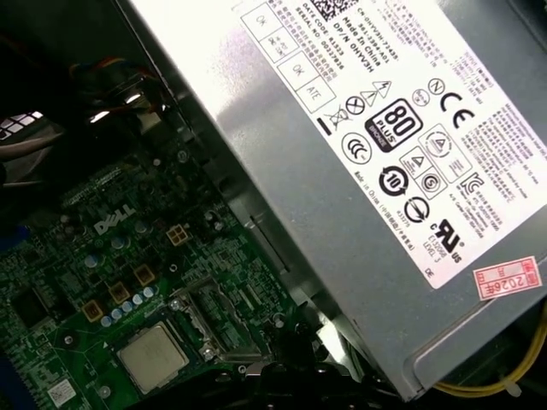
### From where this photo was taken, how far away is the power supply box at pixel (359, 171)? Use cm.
About 7.7 centimetres.

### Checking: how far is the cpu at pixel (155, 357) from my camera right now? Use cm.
The cpu at pixel (155, 357) sits about 20.0 centimetres away.

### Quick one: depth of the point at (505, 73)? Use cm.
Approximately 8.0 centimetres.

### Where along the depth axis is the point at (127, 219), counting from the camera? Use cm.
Roughly 21.3 centimetres from the viewpoint.

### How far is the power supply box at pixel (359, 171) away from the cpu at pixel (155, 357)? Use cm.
Around 18.0 centimetres.

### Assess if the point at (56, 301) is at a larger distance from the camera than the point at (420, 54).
Yes

